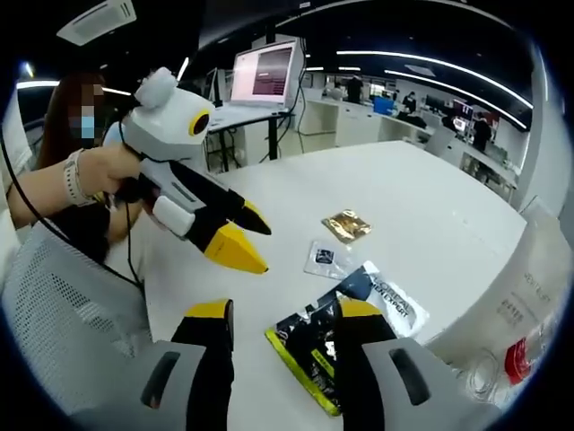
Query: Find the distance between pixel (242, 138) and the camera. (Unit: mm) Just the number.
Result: 1852
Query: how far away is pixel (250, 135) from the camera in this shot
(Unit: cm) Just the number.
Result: 183.6
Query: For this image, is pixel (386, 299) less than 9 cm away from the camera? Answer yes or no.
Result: No
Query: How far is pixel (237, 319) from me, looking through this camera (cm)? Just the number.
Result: 17.8
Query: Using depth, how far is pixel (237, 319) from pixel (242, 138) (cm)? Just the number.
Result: 195.3
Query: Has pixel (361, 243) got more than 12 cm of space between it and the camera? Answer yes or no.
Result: Yes
